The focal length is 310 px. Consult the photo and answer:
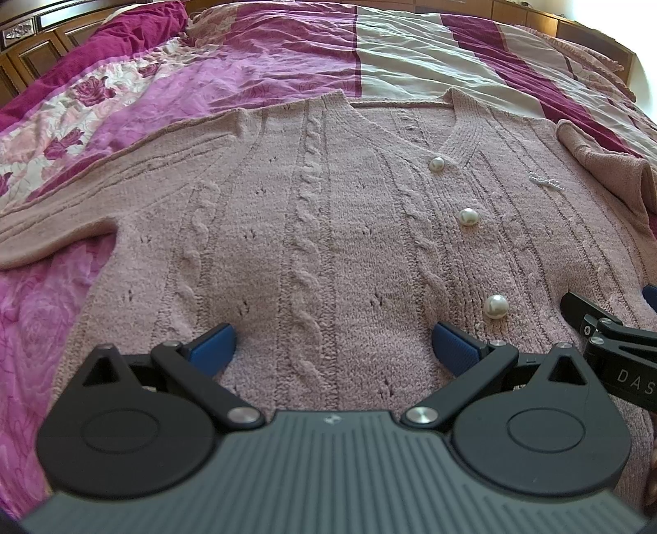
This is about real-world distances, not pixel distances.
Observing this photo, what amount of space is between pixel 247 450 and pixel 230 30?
3.641 feet

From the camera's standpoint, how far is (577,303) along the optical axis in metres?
0.13

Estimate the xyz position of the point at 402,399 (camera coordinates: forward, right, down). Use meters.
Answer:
(0.114, 0.029, 0.061)

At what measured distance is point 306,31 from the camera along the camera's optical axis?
2.051 ft

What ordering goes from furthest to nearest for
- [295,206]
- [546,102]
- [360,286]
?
[546,102], [295,206], [360,286]

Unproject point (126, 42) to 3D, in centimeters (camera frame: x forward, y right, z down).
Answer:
(59.6, -62.5, -63.3)

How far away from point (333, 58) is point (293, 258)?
1.650 ft

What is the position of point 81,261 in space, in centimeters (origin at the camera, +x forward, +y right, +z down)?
(16.7, -18.4, 0.7)

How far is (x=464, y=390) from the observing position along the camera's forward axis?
0.218 feet

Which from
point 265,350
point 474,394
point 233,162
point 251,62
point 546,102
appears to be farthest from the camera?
point 251,62

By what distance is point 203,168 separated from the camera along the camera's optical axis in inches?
9.53

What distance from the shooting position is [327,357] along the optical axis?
129mm

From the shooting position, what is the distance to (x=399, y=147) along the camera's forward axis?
0.838ft

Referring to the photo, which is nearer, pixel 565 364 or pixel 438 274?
pixel 565 364

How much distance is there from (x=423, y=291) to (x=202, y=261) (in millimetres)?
127

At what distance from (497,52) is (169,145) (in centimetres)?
82.5

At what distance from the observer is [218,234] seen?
0.19 meters

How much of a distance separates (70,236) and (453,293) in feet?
0.91

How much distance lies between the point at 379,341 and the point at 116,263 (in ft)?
0.52

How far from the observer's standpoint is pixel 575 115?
36.6cm

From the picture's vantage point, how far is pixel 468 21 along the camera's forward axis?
70.2 centimetres

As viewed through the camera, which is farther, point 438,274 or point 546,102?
point 546,102

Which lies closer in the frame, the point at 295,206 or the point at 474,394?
the point at 474,394
